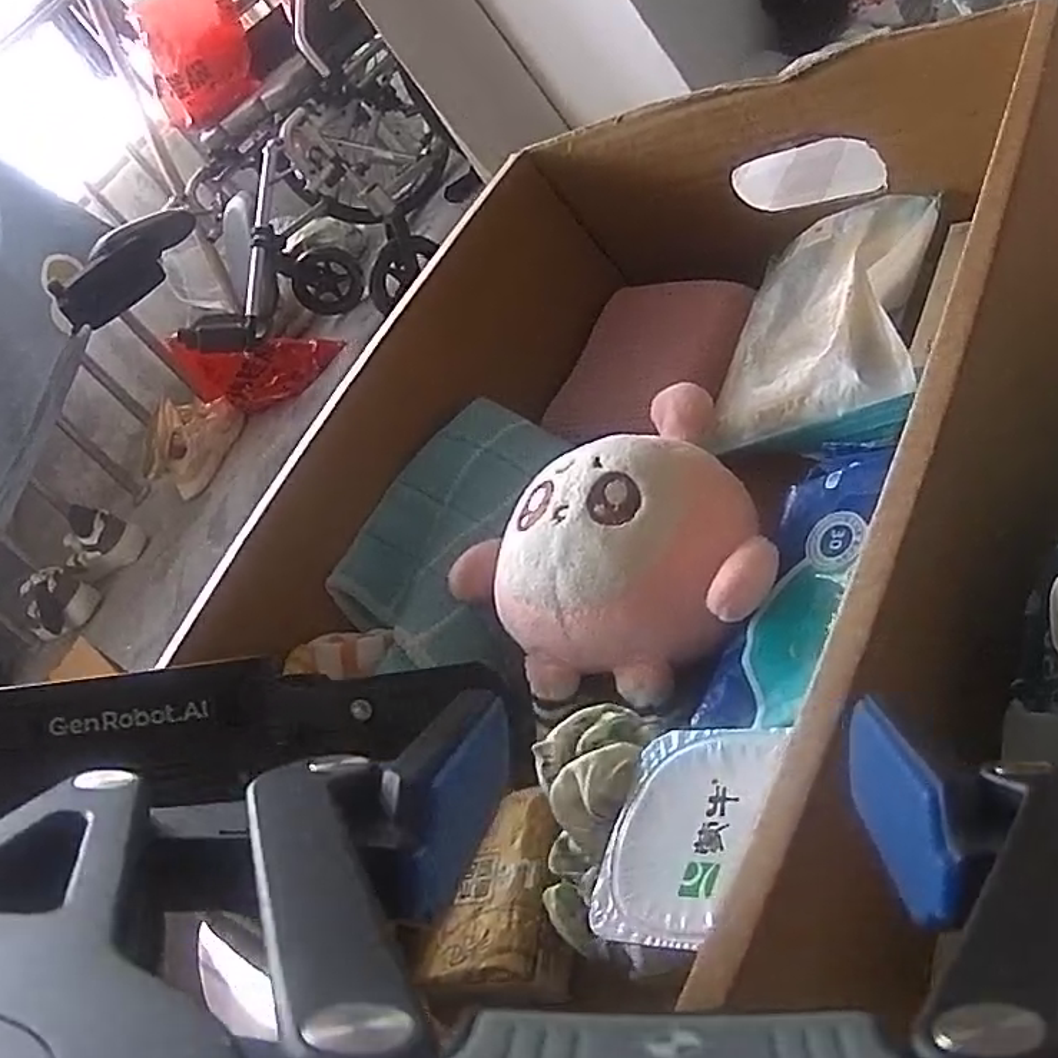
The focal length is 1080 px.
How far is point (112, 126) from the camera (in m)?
2.466
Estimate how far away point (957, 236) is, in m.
0.447
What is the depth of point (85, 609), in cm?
218.3
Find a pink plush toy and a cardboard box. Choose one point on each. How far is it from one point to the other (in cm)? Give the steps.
Pink plush toy: pixel (630, 557), depth ≈ 33.8 cm
Cardboard box: pixel (981, 454), depth ≈ 25.6 cm
Offset in the image plane ≈ 9.5 cm
Depth offset = 33.8 - 25.6 = 8.2 cm
Distance = √(offset in the image plane² + depth offset²) = √(9.5² + 8.2²) = 12.5 cm
